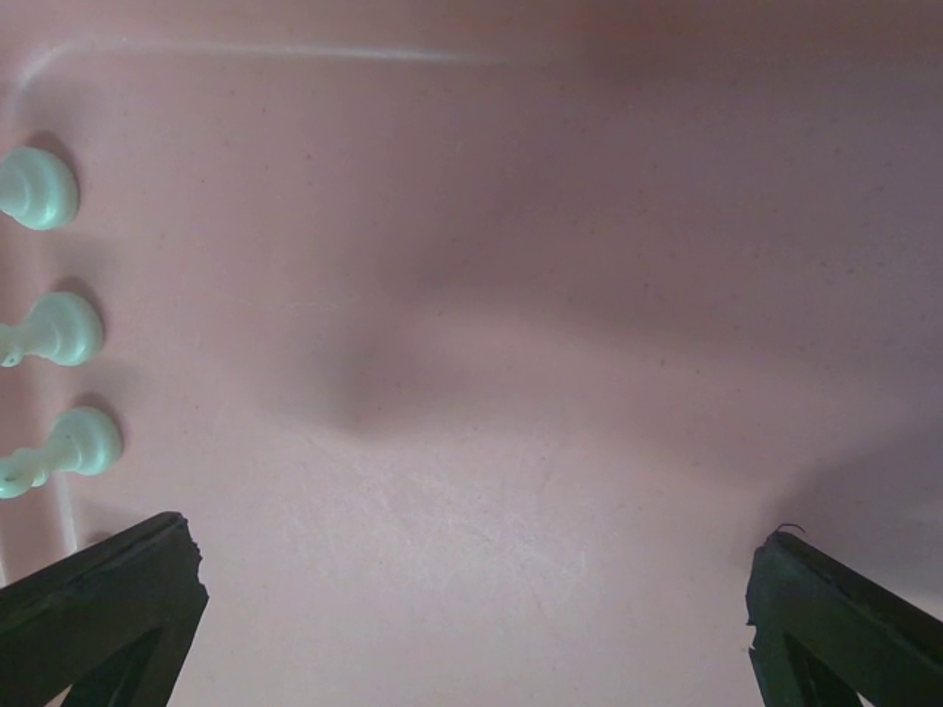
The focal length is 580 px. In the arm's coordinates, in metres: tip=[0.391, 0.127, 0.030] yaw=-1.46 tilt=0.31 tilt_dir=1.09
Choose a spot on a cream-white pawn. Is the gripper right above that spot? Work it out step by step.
Cream-white pawn: at (64, 330)
Where the gripper would land: (500, 508)
Gap right in the picture: about -0.090 m
Gap up in the picture: about 0.030 m
Picture right, in the arm's axes = (cos(yaw), sin(yaw)) = (cos(-1.46), sin(-1.46)) = (0.111, -0.994)
Picture up, in the arm's axes = (-sin(yaw), cos(yaw)) = (0.994, 0.111)
Move = gap right * picture right + gap up * picture up = -0.090 * (0.111, -0.994) + 0.030 * (0.994, 0.111) = (0.020, 0.093) m
Goal = tip + move = (0.391, 0.127) + (0.020, 0.093) = (0.411, 0.220) m
Distance to move = sqrt(0.020^2 + 0.093^2) = 0.095 m
Lined up (within 0.02 m)? 0.095 >= 0.02, so no
